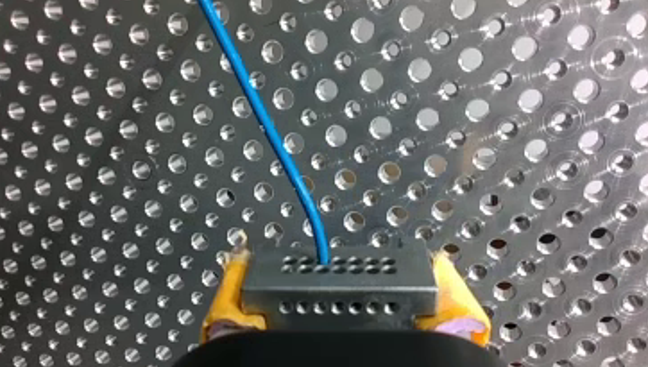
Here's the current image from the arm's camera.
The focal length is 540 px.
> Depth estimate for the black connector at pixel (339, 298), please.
Roughly 11.3 cm
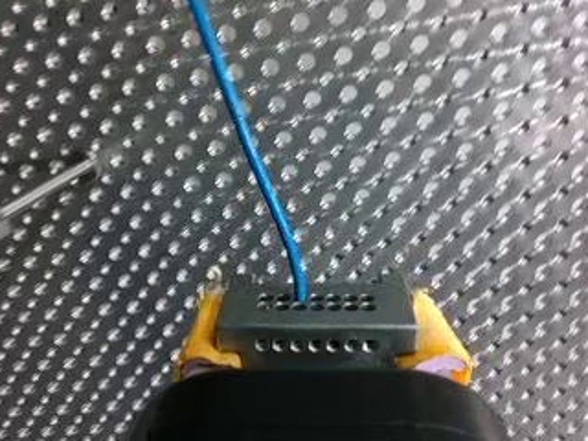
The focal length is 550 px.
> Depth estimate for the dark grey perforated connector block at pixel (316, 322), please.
Roughly 11.2 cm
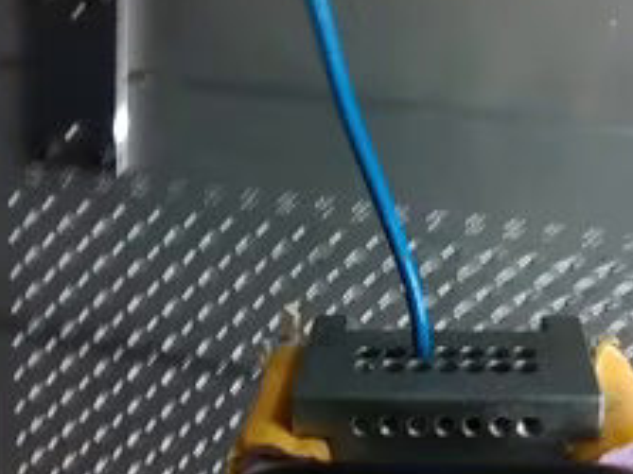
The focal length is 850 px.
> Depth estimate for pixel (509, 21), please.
Roughly 40.2 cm
